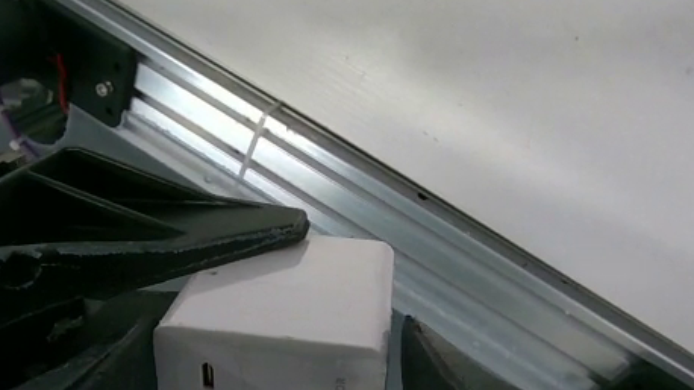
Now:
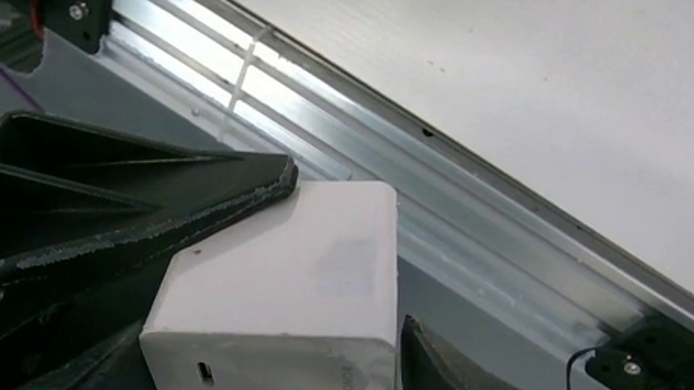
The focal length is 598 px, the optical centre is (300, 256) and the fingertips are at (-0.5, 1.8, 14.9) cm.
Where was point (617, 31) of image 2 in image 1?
[588, 104]
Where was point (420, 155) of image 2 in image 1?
[417, 217]
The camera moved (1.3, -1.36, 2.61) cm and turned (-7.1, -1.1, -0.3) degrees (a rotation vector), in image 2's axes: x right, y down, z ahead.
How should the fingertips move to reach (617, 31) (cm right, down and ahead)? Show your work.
Same point in image 1: (588, 104)
Lens distortion: small
Without the rotation = (588, 104) rotated by (7.1, 1.1, 0.3) degrees = (615, 22)
Parallax in y = 22 − 31 = -9 px, too small to triangulate
Depth by eye ≈ 28.6 cm
Right of the camera ≈ 15.4 cm
Down from the camera ≈ -10.9 cm
From the fingertips = (right, down, depth) − fingertips = (15.4, -10.9, 28.6) − (-0.5, 1.8, 14.9) = (15.9, -12.7, 13.7) cm
Between the fingers? no
